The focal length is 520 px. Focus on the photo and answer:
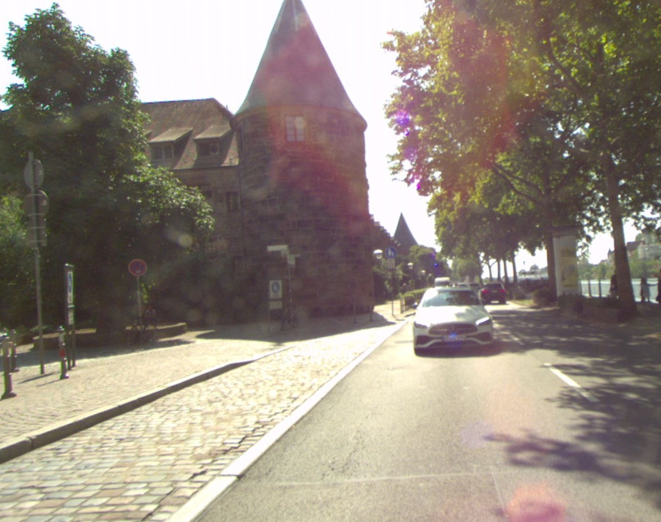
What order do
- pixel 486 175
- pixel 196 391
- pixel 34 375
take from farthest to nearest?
1. pixel 486 175
2. pixel 34 375
3. pixel 196 391

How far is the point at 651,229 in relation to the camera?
28196 mm

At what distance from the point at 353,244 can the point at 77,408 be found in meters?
23.3

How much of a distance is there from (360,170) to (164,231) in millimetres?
13228

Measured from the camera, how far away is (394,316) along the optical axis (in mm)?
27246

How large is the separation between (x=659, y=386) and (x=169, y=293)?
31410mm

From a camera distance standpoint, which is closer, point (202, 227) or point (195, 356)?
point (195, 356)

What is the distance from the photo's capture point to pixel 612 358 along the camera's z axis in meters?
9.29

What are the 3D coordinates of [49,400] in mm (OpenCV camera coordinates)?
(-4073, 2127, 8908)

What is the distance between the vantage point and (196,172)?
3442 centimetres

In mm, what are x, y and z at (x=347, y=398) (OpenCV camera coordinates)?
(305, 2079, 7923)

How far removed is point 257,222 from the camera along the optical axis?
30.9m

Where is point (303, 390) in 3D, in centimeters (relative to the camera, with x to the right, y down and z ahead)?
(-37, 210, 873)

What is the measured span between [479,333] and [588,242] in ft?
85.6

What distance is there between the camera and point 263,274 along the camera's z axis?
30554 millimetres

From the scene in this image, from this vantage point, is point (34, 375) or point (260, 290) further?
point (260, 290)

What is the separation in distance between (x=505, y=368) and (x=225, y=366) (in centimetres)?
601

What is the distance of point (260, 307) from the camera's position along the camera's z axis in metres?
30.3

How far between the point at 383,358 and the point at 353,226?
19146mm

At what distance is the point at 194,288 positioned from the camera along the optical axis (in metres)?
29.0

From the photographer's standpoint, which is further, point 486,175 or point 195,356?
point 486,175

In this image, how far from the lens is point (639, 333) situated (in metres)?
13.2

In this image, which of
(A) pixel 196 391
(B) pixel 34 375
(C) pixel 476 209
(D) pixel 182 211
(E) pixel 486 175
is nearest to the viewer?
(A) pixel 196 391
